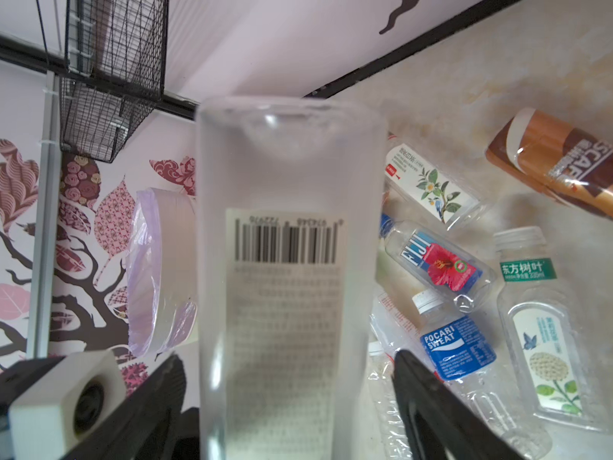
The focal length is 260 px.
### Relative to the camera, is the spot at x=386, y=326 farther off than the spot at x=192, y=87?
A) No B) Yes
A

### The spot at x=527, y=128 vs the spot at x=466, y=104, which is nearer the lens?
A) the spot at x=527, y=128 B) the spot at x=466, y=104
A

### what depth is the spot at x=470, y=223 at
A) 0.344m B) 0.616m
A

### between the spot at x=42, y=109 and the spot at x=191, y=274 which is further from camera
A) the spot at x=191, y=274 B) the spot at x=42, y=109
B

